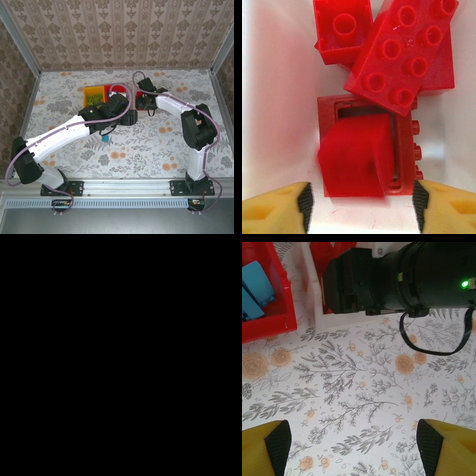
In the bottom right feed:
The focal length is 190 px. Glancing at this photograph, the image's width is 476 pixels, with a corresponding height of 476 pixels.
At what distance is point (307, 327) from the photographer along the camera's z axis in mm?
314

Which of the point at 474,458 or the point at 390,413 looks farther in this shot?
the point at 390,413

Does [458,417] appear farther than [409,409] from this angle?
Yes

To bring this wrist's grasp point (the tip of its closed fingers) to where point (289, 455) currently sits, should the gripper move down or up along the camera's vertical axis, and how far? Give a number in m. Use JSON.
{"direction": "down", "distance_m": 0.103}

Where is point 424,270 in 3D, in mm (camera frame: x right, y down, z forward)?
(48, -65, 143)

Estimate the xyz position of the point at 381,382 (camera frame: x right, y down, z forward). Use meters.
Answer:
(0.039, 0.042, 0.340)

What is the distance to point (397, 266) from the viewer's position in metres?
0.162

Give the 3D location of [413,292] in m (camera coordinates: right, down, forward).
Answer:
(0.045, -0.055, 0.160)

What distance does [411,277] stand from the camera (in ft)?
0.509

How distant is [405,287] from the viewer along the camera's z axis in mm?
160

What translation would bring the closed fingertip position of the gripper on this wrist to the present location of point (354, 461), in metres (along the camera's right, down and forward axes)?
(-0.004, 0.126, 0.201)

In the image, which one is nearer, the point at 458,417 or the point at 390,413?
the point at 390,413

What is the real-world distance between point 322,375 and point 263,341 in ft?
0.343

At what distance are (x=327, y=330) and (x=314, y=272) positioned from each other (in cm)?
8.5

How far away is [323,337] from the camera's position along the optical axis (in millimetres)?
320

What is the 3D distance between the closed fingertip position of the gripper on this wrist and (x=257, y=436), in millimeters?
43

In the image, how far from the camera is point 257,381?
27.0cm

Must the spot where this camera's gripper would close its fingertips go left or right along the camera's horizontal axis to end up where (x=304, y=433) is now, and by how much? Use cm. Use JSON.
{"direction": "left", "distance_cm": 7.8}

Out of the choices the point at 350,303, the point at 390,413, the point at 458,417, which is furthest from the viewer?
the point at 458,417

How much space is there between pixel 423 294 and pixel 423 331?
0.856 feet

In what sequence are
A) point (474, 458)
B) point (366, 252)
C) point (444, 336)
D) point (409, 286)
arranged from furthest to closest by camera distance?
point (444, 336) > point (366, 252) > point (409, 286) > point (474, 458)

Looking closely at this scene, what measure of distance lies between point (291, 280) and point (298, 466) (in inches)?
11.66

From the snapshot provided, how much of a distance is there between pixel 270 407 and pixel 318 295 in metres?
0.174

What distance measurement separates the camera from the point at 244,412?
256 mm

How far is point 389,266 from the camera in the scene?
171 mm

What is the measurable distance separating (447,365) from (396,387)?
0.432 ft

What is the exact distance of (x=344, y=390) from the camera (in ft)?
1.028
